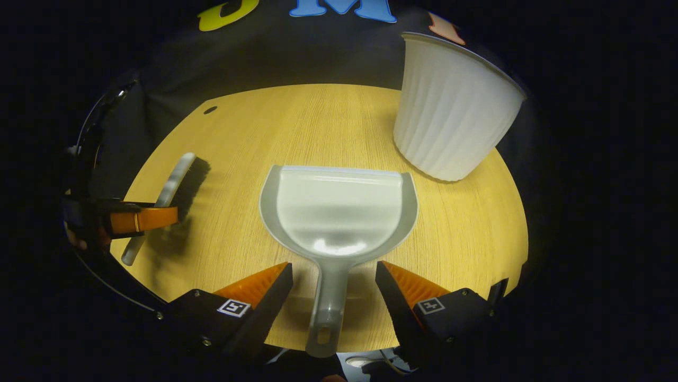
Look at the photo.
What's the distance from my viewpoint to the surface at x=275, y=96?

The surface at x=275, y=96 lies at roughly 37.6cm from the camera.

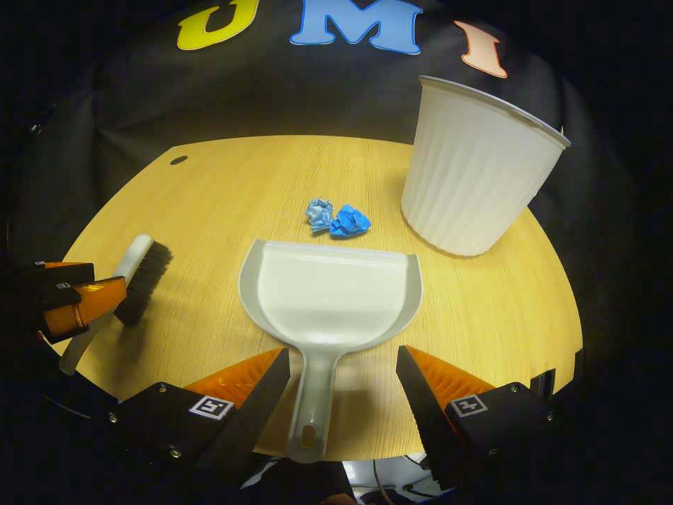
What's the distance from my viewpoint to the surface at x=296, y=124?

The surface at x=296, y=124 lies at roughly 47.4cm from the camera.

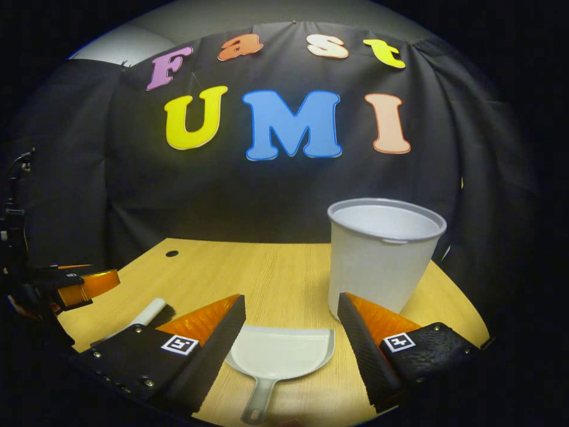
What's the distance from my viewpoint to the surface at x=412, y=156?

The surface at x=412, y=156 lies at roughly 56.1cm from the camera.

